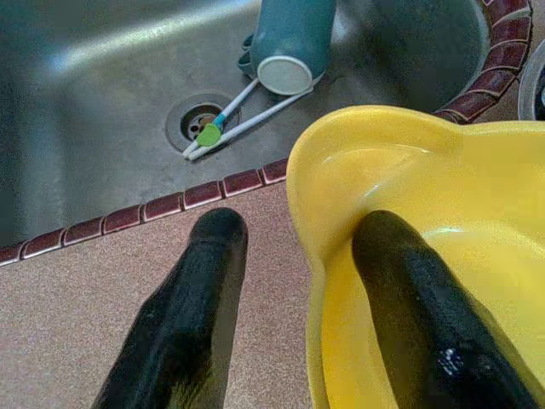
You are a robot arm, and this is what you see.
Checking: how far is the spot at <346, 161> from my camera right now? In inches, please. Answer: Approx. 4.1 inches.
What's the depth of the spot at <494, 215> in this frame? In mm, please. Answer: Approx. 118 millimetres.
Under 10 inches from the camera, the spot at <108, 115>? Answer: No.
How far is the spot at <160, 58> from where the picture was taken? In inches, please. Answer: Approx. 15.9 inches.
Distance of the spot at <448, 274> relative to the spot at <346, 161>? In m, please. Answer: Approx. 0.046 metres.
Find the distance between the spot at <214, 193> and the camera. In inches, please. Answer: Approx. 6.3 inches.
